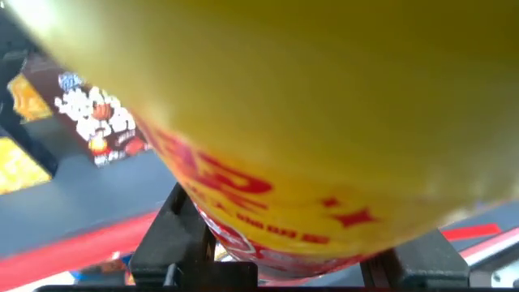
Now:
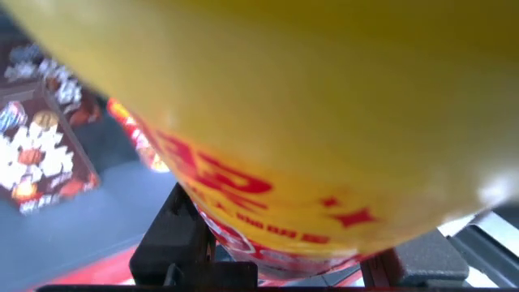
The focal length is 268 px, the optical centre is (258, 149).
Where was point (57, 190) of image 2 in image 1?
[123, 146]
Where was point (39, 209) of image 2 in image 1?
[109, 162]
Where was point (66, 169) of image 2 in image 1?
[130, 127]
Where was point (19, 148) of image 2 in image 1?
[94, 102]
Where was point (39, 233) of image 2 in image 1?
[108, 183]
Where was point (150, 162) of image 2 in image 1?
hidden
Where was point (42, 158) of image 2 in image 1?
[111, 115]
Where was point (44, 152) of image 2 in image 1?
[113, 109]
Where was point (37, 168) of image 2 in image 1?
[107, 124]
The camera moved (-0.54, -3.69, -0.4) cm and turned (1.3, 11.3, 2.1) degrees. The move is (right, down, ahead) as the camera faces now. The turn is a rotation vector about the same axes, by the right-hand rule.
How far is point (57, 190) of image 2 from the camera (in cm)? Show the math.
Same point in image 1: (123, 146)
Lens distortion: small
Without the rotation = (123, 146) rotated by (-1.3, -11.3, -2.1) degrees = (48, 159)
Disparity in y = 159 - 190 = -31 px
Pixels from centre = 159 - 149 = 10 px
Depth = (focal length * move down - pixels from centre * move ahead) / disparity = (268 * (-3.69) - 10 * (-0.4)) / (-31) = (-988.92 - (-4)) / (-31) = -984.92 / (-31) = 31.8 cm
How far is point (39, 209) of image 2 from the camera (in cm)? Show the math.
Same point in image 1: (109, 162)
Lens distortion: small
Without the rotation = (109, 162) rotated by (-1.3, -11.3, -2.1) degrees = (31, 178)
Disparity in y = 178 - 209 = -31 px
Pixels from centre = 178 - 149 = 29 px
Depth = (focal length * move down - pixels from centre * move ahead) / disparity = (268 * (-3.69) - 29 * (-0.4)) / (-31) = (-988.92 - (-11.6)) / (-31) = -977.32 / (-31) = 31.5 cm
